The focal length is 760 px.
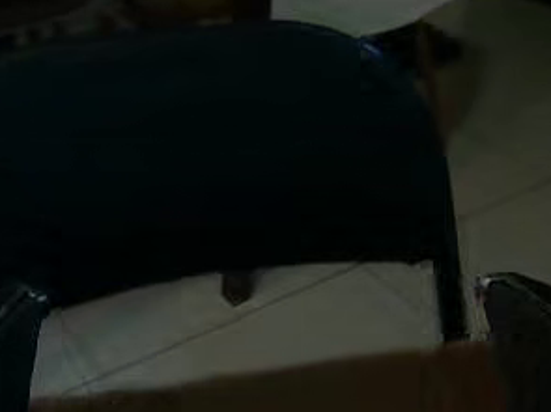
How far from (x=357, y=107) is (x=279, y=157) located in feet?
0.229

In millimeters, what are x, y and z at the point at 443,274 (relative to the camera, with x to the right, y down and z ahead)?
(130, 54, 618)

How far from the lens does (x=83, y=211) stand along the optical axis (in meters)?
0.502

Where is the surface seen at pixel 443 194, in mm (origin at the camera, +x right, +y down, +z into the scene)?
(126, -9, 598)

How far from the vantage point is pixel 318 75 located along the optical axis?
1.821ft

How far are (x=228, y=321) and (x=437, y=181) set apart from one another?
0.752m

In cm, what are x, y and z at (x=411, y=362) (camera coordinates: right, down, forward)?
(8.7, 10.1, 50.8)

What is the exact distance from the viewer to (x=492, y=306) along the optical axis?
0.113m

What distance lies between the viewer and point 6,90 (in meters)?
0.476

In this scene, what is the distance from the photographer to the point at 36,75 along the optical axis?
1.588 ft

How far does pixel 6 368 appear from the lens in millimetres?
89

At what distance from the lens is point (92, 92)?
49.8 cm

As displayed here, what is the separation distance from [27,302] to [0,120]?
15.99 inches

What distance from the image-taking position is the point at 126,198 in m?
0.513

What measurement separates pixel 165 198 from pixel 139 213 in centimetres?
2.1

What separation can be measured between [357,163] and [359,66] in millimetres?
71

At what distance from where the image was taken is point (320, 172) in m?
0.564
